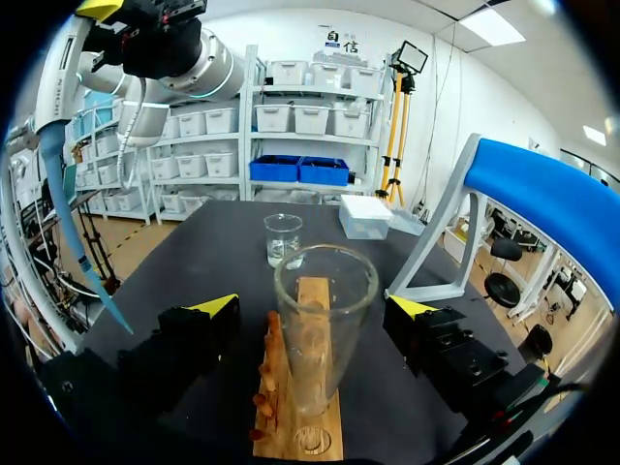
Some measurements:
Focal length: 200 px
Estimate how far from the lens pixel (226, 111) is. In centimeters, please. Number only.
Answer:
147.3
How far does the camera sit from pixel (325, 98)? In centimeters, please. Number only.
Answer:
173.2
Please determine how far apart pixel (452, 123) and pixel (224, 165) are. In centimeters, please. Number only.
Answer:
271.9
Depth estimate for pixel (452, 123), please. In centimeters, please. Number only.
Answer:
192.4
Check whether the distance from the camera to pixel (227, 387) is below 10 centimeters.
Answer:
nope
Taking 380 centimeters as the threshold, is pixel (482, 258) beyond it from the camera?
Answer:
nope
